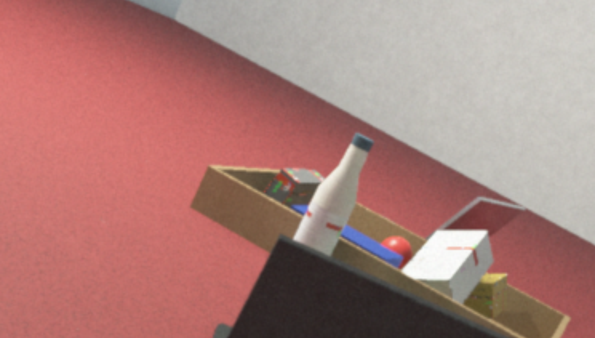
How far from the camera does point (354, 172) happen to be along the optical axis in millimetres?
1289

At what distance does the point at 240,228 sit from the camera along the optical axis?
1402mm

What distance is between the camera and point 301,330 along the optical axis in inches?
27.12

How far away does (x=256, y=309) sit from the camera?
68.6 centimetres

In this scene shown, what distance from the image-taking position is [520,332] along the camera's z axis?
1619 mm

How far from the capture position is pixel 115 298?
36.27 inches

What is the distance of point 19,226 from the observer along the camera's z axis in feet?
3.28
